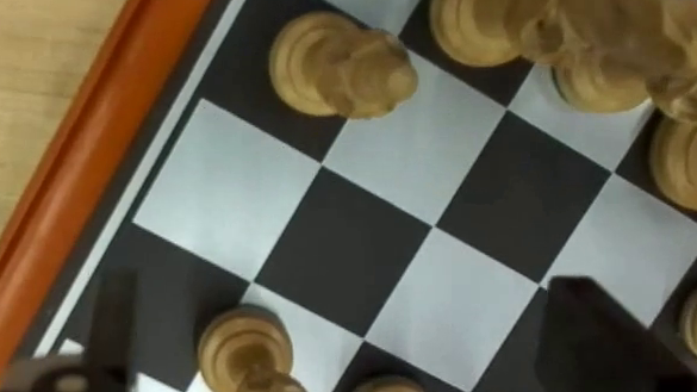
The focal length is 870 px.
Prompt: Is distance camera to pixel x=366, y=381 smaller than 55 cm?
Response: Yes.

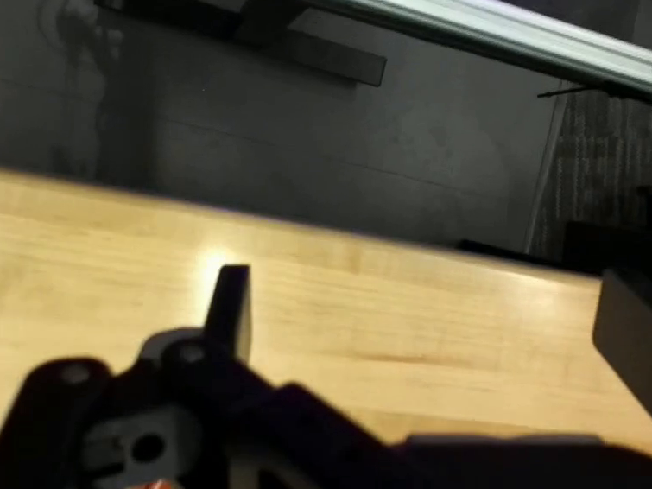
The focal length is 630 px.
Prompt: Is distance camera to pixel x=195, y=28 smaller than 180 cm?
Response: Yes.

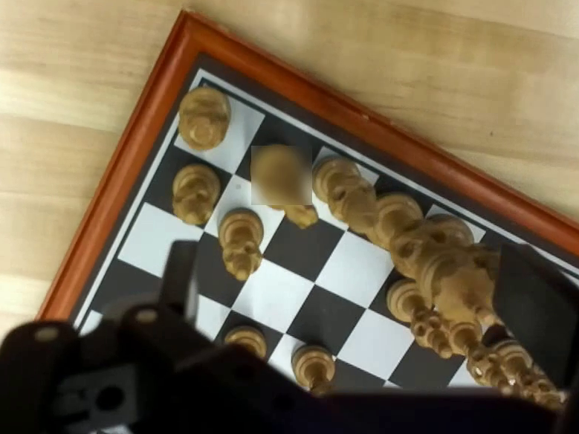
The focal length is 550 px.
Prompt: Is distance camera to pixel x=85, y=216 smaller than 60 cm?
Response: Yes.

